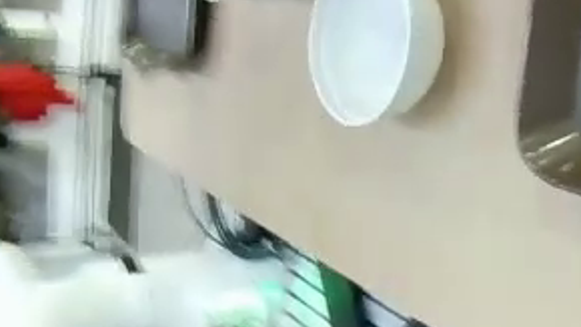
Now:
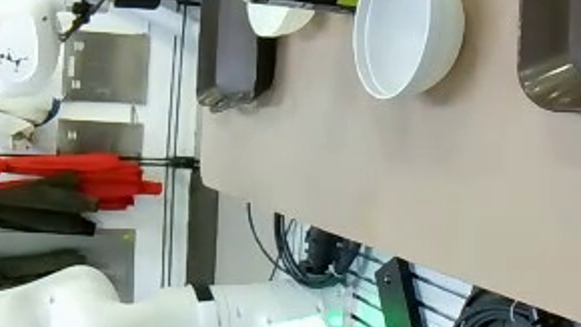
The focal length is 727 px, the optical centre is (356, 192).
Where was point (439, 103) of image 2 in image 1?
[412, 124]
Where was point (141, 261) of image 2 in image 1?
[57, 177]
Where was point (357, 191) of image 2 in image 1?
[306, 197]
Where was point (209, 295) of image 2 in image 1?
[139, 268]
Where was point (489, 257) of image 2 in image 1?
[463, 312]
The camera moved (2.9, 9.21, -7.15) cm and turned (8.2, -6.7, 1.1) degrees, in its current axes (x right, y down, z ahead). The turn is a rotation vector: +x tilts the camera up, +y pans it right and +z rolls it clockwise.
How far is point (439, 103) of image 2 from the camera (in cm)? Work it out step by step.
In image 1: (412, 124)
Lens distortion: small
With the camera's turn undone = (412, 124) rotated by (-8.2, 6.7, -1.1) degrees = (498, 226)
Parallax in y = 226 - 103 = 123 px
Pixels from centre = 226 - 192 = 34 px
Depth = (focal length * move down - pixels from centre * move ahead) / parallax = (727 * 9.21 - 34 * (-7.15)) / 123 = (6695.67 - (-243.1)) / 123 = 6938.77 / 123 = 56.4 cm
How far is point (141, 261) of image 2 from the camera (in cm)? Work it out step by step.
In image 1: (57, 177)
Lens distortion: too large to triangulate
Depth ~ 425.8 cm
